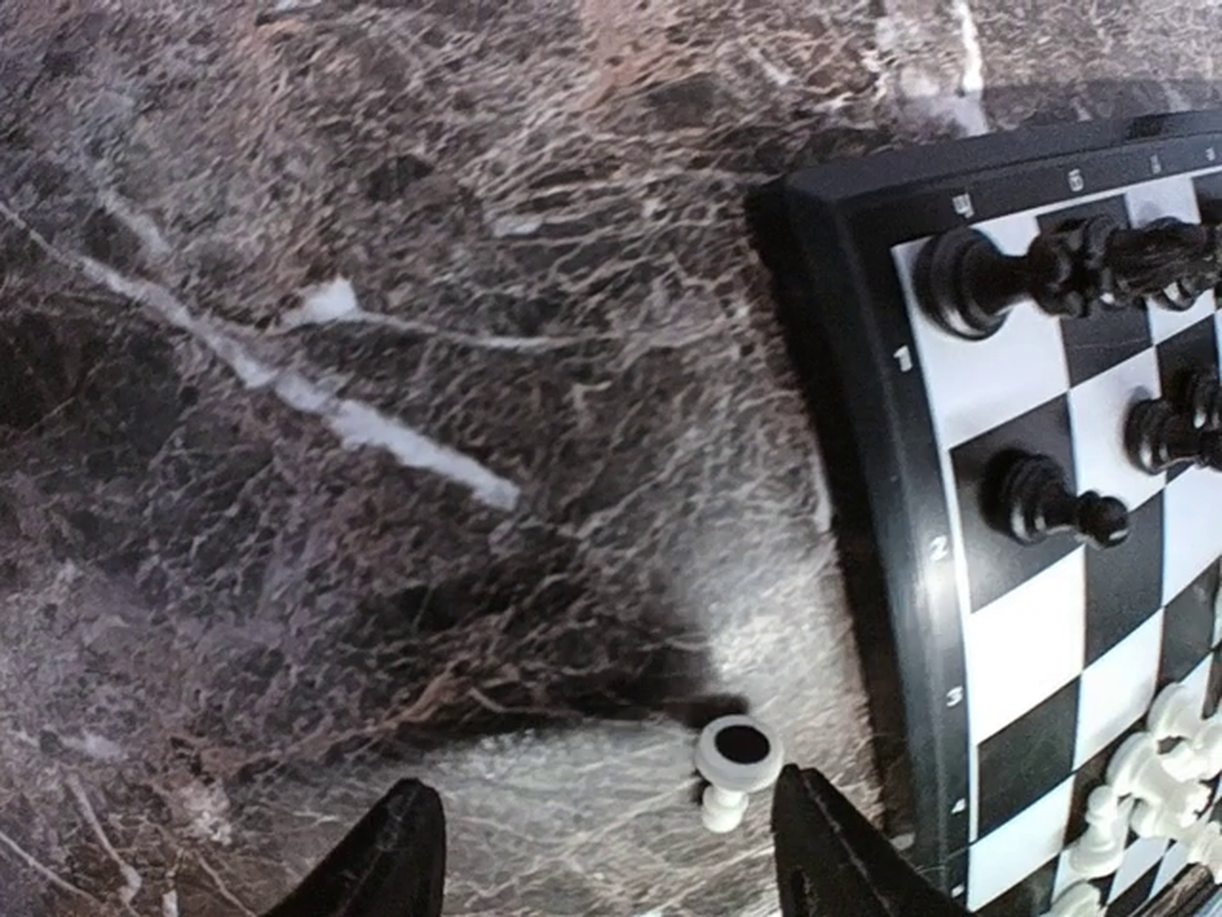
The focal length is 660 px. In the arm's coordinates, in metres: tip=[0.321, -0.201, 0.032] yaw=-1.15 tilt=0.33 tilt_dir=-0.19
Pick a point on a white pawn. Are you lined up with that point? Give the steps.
White pawn: at (739, 755)
Going straight down, the gripper lands at: (589, 746)
Gap right in the picture ≈ 0.027 m
Gap up in the picture ≈ -0.003 m
Picture right, in the arm's axes = (cos(yaw), sin(yaw)) = (cos(-1.15), sin(-1.15)) = (0.408, -0.913)
Picture up, in the arm's axes = (-sin(yaw), cos(yaw)) = (0.913, 0.408)
Move = gap right × picture right + gap up × picture up = 0.027 × (0.408, -0.913) + (-0.003) × (0.913, 0.408) = (0.008, -0.026) m
New position = tip + move = (0.321, -0.201) + (0.008, -0.026) = (0.329, -0.227) m
Distance to move = √(0.008² + (-0.026)²) = 0.027 m
Lined up (within 0.02 m)? 0.027 ≥ 0.02, so no
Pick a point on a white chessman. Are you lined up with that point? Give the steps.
White chessman: at (1131, 759)
Going straight down, the gripper lands at: (589, 746)
Gap right in the picture ≈ 0.134 m
Gap up in the picture ≈ -0.026 m
Picture right, in the arm's axes = (cos(yaw), sin(yaw)) = (cos(-1.15), sin(-1.15)) = (0.408, -0.913)
Picture up, in the arm's axes = (-sin(yaw), cos(yaw)) = (0.913, 0.408)
Move = gap right × picture right + gap up × picture up = 0.134 × (0.408, -0.913) + (-0.026) × (0.913, 0.408) = (0.031, -0.133) m
New position = tip + move = (0.321, -0.201) + (0.031, -0.133) = (0.352, -0.334) m
Distance to move = √(0.031² + (-0.133)²) = 0.137 m
Lined up (within 0.02 m)? 0.137 ≥ 0.02, so no
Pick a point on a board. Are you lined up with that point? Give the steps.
Board: at (1016, 658)
Going straight down, the gripper lands at: (589, 746)
Gap right in the picture ≈ 0.081 m
Gap up in the picture ≈ 0.013 m
Picture right, in the arm's axes = (cos(yaw), sin(yaw)) = (cos(-1.15), sin(-1.15)) = (0.408, -0.913)
Picture up, in the arm's axes = (-sin(yaw), cos(yaw)) = (0.913, 0.408)
Move = gap right × picture right + gap up × picture up = 0.081 × (0.408, -0.913) + 0.013 × (0.913, 0.408) = (0.045, -0.069) m
New position = tip + move = (0.321, -0.201) + (0.045, -0.069) = (0.366, -0.270) m
Distance to move = √(0.045² + (-0.069)²) = 0.082 m
Lined up (within 0.02 m)? 0.082 ≥ 0.02, so no
